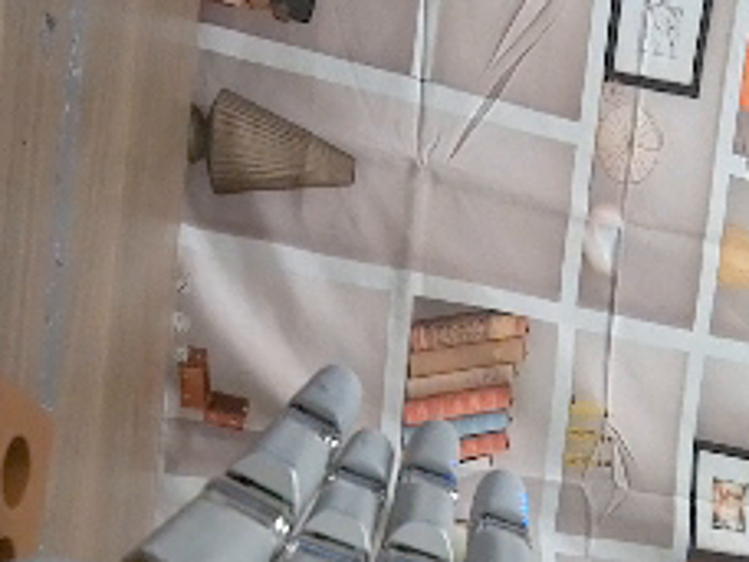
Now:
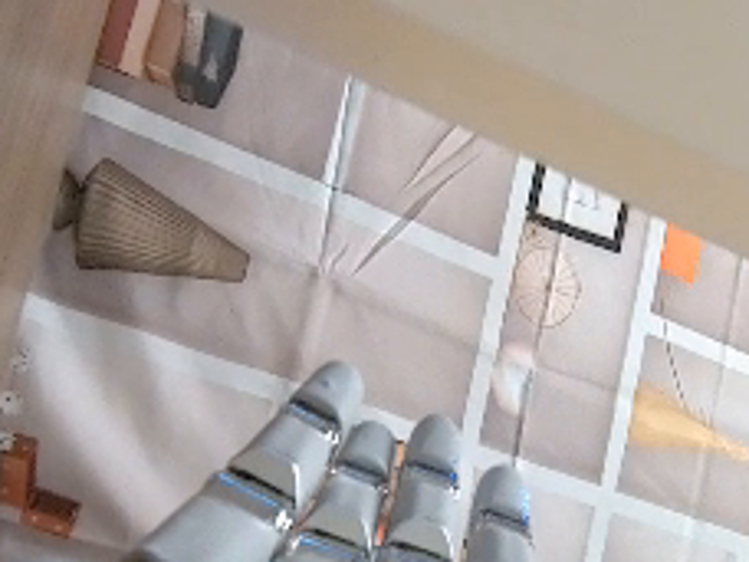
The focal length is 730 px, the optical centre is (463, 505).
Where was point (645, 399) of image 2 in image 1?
[732, 241]
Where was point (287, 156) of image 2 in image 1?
[377, 56]
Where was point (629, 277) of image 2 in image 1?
[709, 121]
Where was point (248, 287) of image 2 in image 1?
[358, 189]
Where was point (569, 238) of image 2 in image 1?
[648, 90]
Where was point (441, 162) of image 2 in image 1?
[519, 36]
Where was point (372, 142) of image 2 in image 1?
[453, 28]
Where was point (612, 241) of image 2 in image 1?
[690, 87]
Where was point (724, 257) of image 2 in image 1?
out of view
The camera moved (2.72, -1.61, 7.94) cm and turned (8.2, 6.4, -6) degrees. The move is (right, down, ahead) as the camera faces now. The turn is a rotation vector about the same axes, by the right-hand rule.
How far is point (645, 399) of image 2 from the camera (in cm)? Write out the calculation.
Match in image 1: (732, 241)
Lens distortion: small, but non-square pixels can throw off triangulation
Estimated depth ≈ 67.6 cm
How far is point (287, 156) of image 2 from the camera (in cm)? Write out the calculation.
Match in image 1: (377, 56)
Lens distortion: small, but non-square pixels can throw off triangulation
Estimated depth ≈ 57.3 cm
